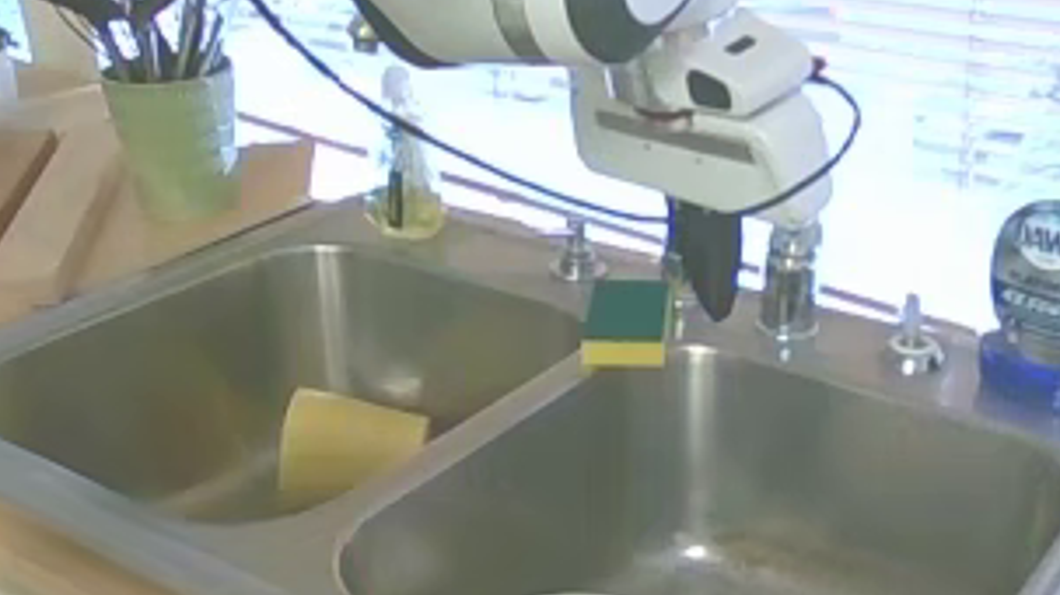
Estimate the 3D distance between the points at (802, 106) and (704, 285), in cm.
16.9
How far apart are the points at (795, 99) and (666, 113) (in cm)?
8.2
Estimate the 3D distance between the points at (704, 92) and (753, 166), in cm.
5.6
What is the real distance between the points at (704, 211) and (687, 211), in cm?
1.8
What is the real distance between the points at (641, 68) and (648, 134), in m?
0.078
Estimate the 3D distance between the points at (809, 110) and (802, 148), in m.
0.024
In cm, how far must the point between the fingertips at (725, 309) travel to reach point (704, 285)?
2.8
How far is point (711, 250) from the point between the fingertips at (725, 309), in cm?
6.0
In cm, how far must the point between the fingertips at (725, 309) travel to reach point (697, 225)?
7.5
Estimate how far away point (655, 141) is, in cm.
87.5
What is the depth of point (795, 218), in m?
0.815
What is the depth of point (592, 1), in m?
0.694
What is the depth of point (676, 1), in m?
0.735
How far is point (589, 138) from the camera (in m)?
0.928
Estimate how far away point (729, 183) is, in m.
0.841
